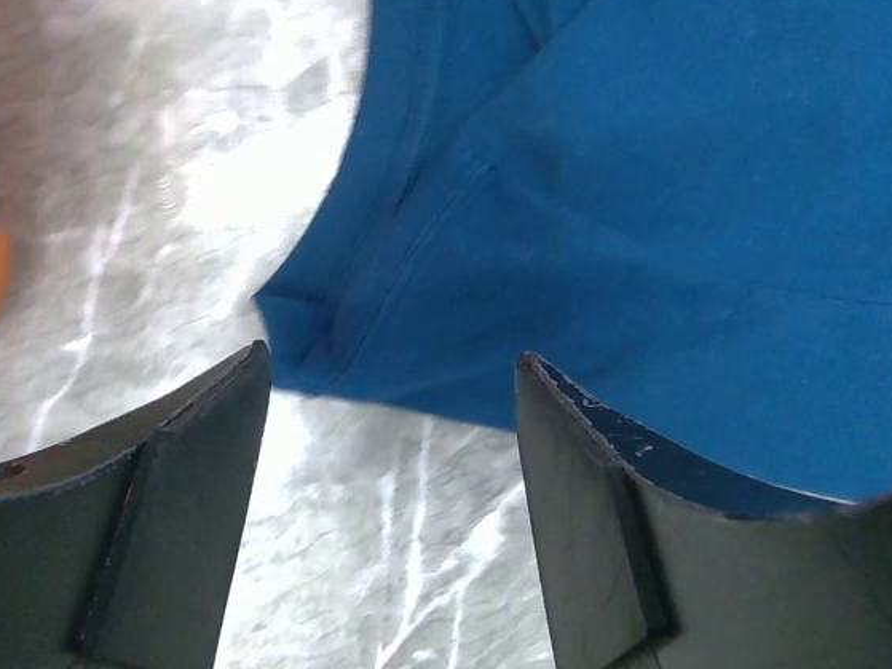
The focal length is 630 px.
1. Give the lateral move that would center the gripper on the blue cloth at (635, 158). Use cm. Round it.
Should be 8cm right.
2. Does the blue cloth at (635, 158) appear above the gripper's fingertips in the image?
Yes.
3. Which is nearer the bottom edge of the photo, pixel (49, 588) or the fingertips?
Pixel (49, 588) is nearer the bottom of the photo than the fingertips.
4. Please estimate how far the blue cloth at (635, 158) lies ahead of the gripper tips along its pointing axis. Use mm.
Approximately 90mm.
